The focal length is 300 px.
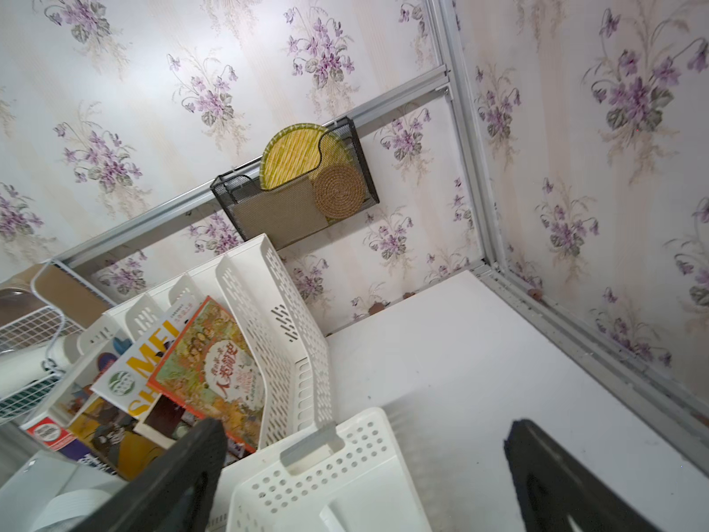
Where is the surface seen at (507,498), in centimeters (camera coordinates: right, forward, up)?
(16.7, 32.3, -23.6)

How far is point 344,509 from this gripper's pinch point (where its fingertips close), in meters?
0.369

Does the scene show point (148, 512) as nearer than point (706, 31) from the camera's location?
Yes

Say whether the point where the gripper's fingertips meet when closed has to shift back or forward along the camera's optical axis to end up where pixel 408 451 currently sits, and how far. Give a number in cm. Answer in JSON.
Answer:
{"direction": "forward", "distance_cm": 31.4}

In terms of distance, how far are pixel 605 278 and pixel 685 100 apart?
25.0 cm

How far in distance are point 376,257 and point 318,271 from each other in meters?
0.143

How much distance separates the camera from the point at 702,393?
36.0 cm

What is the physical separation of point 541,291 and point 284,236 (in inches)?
21.02

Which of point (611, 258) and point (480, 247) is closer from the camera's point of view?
point (611, 258)

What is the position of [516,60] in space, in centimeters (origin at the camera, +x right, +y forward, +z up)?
(25.5, 46.3, 30.3)

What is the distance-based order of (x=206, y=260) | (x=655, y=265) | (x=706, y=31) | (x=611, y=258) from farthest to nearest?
(x=206, y=260)
(x=611, y=258)
(x=655, y=265)
(x=706, y=31)

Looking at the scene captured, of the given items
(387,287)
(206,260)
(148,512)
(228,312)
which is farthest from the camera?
(387,287)

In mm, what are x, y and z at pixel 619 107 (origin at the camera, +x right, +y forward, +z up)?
(318, 349, 178)

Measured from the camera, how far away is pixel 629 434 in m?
0.324

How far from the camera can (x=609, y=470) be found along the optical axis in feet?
1.005

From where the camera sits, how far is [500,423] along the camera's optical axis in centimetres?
39.0

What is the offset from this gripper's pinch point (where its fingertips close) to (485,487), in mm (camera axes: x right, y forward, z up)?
(148, 243, -186)

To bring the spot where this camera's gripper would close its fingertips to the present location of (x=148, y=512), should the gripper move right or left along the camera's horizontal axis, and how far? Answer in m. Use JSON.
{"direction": "left", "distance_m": 0.044}

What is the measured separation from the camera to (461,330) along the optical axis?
551mm

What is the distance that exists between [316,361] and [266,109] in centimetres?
45.7

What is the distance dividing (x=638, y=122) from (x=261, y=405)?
0.636 metres

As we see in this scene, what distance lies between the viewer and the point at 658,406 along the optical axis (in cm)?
34.9

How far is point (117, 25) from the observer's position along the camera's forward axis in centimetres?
50.8

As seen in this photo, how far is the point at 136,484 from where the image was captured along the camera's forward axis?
0.065 m

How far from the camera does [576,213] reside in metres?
0.467

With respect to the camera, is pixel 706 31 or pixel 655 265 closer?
pixel 706 31

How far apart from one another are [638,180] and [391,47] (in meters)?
0.463
